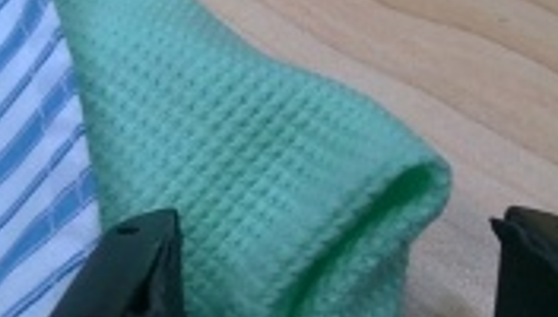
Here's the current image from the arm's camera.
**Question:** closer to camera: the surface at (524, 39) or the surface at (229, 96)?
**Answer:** surface at (229, 96)

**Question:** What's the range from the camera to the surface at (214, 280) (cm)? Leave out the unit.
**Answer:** 8.7

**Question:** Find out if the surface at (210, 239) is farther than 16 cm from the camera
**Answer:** no

